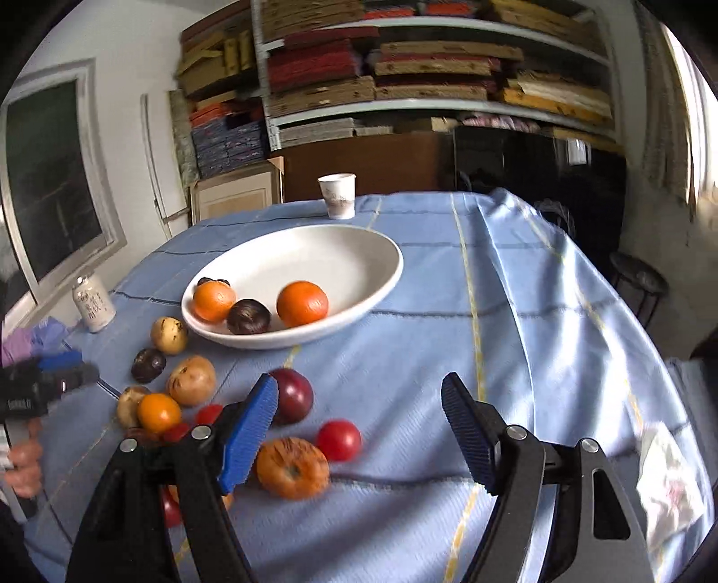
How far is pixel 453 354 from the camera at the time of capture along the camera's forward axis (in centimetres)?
21.6

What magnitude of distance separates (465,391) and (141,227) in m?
1.680

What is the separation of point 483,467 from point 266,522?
13.2 centimetres

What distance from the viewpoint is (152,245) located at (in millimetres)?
1213

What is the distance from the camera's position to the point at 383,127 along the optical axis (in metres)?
1.168

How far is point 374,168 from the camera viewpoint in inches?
47.73

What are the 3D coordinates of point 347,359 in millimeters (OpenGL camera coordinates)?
(-12, -45, -228)

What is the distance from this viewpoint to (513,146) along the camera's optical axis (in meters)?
0.931

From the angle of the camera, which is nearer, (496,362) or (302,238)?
(496,362)

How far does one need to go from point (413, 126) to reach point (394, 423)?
139.3 centimetres

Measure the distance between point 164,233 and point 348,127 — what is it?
1.197 meters

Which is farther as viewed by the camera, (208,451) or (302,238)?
(302,238)

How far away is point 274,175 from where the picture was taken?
125.9 centimetres

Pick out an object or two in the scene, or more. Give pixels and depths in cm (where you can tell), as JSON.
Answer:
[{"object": "white bowl", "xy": [359, 250], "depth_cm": 36.3}, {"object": "dark plum", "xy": [293, 394], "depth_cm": 16.6}, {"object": "orange-brown apple", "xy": [293, 467], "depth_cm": 12.6}, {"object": "paper cup", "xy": [338, 194], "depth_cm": 49.9}, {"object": "pale jar", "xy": [93, 305]}]

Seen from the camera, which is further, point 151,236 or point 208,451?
point 151,236

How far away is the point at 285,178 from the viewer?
130.5 centimetres

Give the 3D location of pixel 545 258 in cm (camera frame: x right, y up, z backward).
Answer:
(25.5, 6.5, -31.7)

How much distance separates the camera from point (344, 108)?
1079 millimetres
